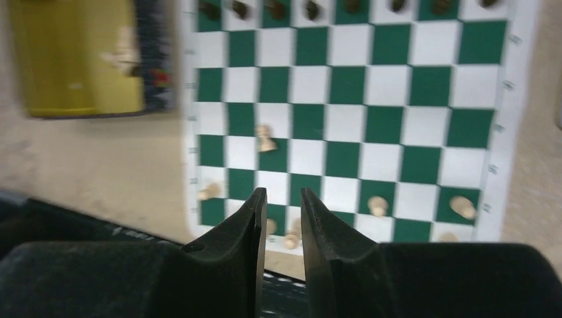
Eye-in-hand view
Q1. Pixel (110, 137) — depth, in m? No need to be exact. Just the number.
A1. 0.37

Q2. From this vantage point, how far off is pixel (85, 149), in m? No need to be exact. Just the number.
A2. 0.38

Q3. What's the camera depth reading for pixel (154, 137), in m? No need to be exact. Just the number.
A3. 0.35

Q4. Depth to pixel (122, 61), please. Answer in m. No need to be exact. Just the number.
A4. 0.32

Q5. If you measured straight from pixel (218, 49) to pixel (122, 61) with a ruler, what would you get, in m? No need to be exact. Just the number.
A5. 0.11

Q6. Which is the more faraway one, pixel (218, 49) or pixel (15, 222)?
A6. pixel (15, 222)

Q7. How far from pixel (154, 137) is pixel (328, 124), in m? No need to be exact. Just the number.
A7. 0.21

